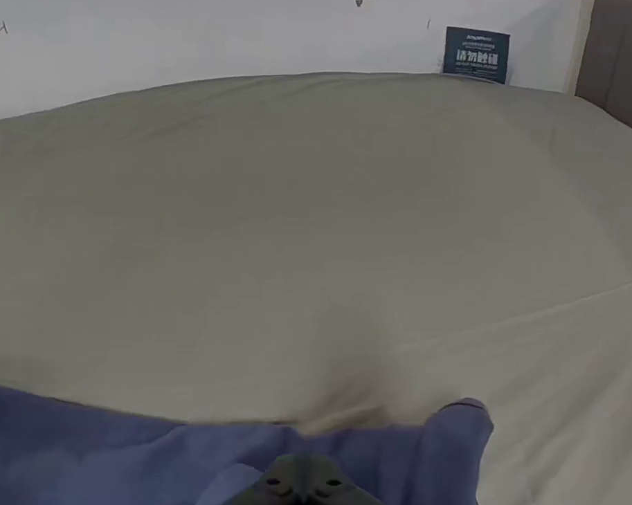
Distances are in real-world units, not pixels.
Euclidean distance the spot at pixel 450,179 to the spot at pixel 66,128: 30.6 in
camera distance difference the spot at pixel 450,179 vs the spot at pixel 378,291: 5.4 in
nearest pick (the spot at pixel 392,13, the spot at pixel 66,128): the spot at pixel 66,128
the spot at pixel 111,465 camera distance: 7.4 in
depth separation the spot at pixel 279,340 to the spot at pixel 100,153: 11.4 in
